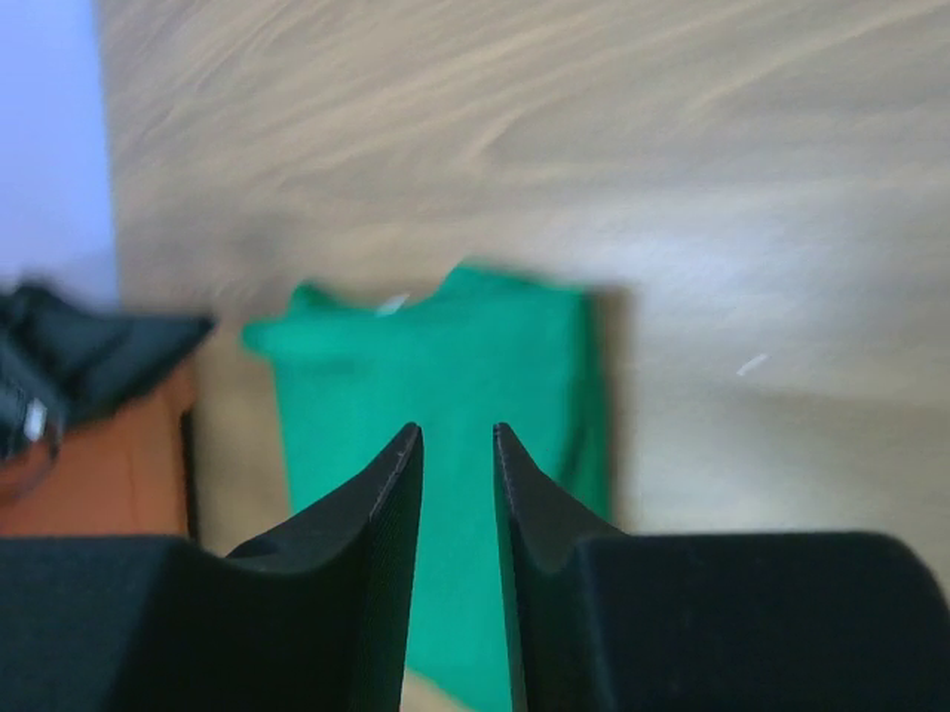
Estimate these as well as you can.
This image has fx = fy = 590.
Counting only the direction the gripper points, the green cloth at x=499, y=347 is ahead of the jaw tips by 9.6 cm.
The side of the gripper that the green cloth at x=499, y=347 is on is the right.
